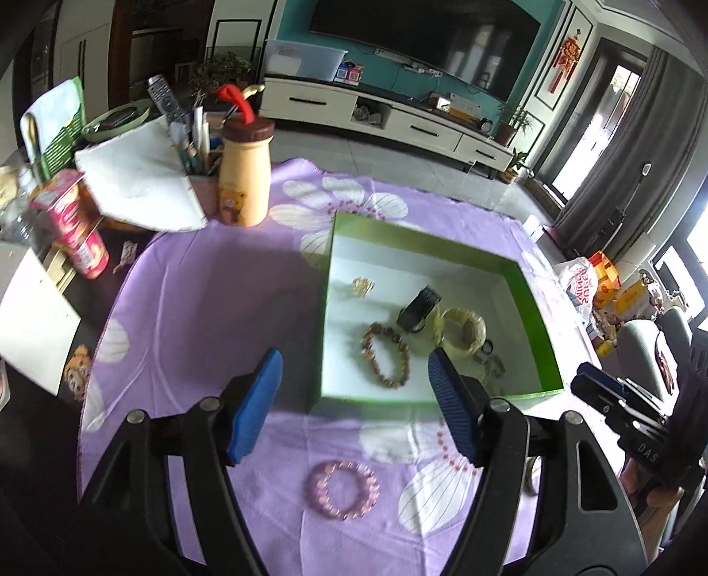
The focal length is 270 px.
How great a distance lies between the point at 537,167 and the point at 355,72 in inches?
85.49

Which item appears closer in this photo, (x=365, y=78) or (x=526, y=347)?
(x=526, y=347)

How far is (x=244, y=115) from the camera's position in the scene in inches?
9.92

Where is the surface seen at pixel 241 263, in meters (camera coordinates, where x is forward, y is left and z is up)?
(0.304, 0.134, 0.021)

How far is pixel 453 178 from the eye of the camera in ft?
6.10

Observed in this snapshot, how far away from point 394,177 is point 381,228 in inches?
53.93

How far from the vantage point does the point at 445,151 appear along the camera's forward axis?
184.4 centimetres

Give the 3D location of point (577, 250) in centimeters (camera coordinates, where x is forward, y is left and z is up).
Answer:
(174.5, -192.8, 26.3)

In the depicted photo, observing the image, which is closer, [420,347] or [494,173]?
[420,347]

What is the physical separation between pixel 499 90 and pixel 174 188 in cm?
247.5

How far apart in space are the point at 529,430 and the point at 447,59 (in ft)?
7.47

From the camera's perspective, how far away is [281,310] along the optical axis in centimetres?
28.2

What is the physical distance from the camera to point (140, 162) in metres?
0.25

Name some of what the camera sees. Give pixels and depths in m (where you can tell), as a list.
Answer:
- red can (84, 231)
- cream bangle (476, 337)
- green box (527, 306): 0.317 m
- purple flowered cloth (199, 310): 0.250 m
- pink bead bracelet (322, 490)
- brown bead bracelet (367, 348)

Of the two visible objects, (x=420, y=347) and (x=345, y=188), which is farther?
(x=345, y=188)

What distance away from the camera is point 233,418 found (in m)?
0.07

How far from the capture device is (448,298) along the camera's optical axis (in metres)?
0.36

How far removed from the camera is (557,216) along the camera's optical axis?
82.61 inches
